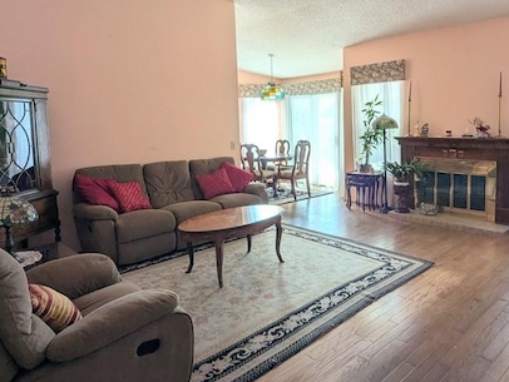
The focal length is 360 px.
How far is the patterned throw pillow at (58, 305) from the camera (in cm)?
157.1
